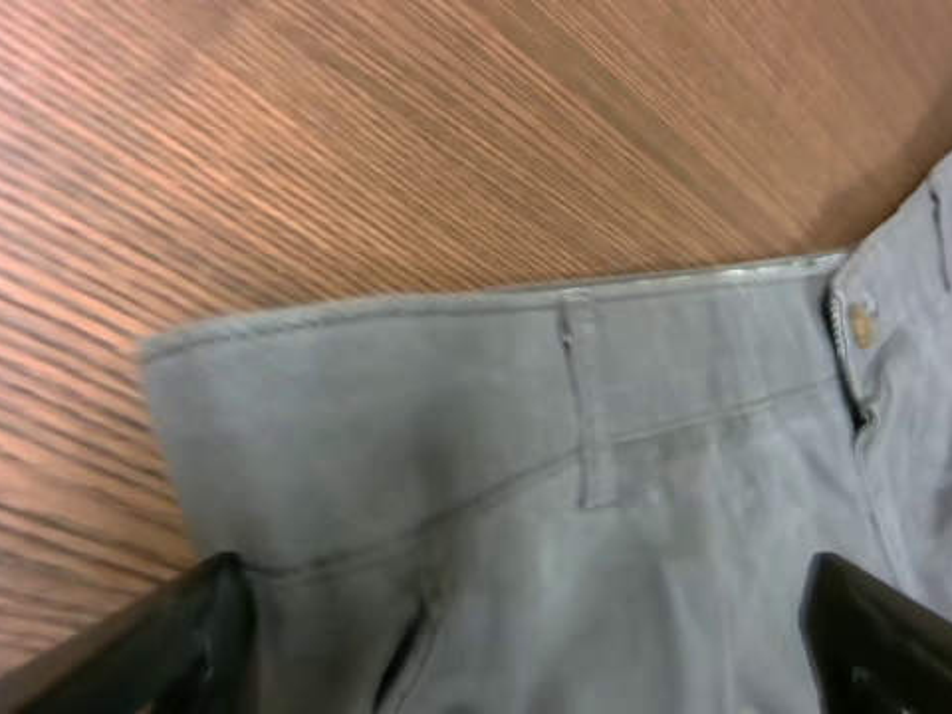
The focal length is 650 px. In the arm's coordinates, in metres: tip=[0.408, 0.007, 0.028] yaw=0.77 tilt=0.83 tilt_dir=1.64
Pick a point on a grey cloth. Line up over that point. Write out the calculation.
Grey cloth: pixel (528, 482)
Going straight down, the gripper lands at: (421, 553)
Error right in the image ≈ 0.024 m
Error up in the image ≈ 0.013 m
Image right, in the arm's axes = (cos(yaw), sin(yaw)) = (cos(0.77), sin(0.77)) = (0.718, 0.696)
Image up, in the arm's axes = (-sin(yaw), cos(yaw)) = (-0.696, 0.718)
Move = error right × image right + error up × image up = 0.024 × (0.718, 0.696) + 0.013 × (-0.696, 0.718) = (0.008, 0.026) m
New position = tip + move = (0.408, 0.007) + (0.008, 0.026) = (0.416, 0.033) m
Distance to move = √(0.008² + 0.026²) = 0.027 m
Already lined up (within 0.02 m)? 0.027 ≥ 0.02, so no
